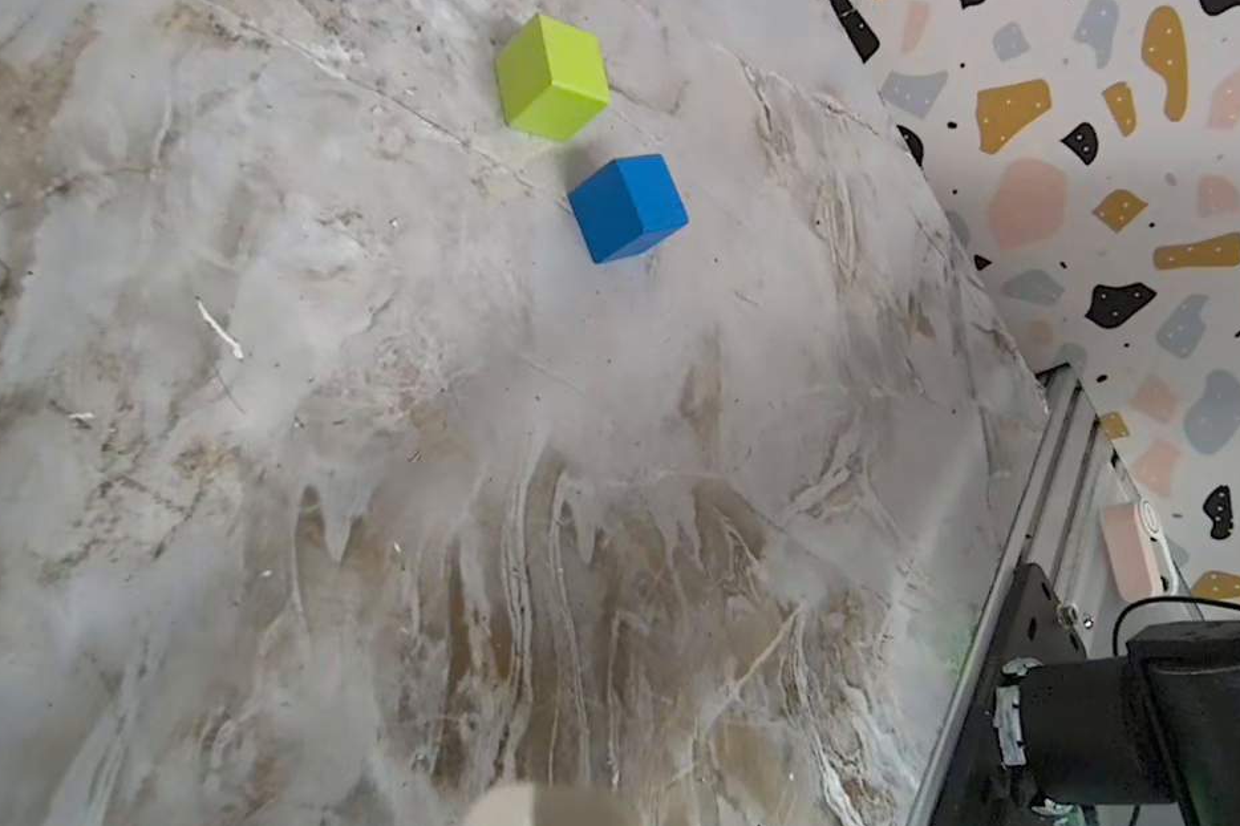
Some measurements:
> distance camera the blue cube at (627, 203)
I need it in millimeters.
Close to 344 mm.
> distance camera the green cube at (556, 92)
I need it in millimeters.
Close to 338 mm.
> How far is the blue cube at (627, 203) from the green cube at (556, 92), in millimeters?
About 47 mm apart.
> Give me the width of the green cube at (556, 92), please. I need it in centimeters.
It's about 4.6 cm across.
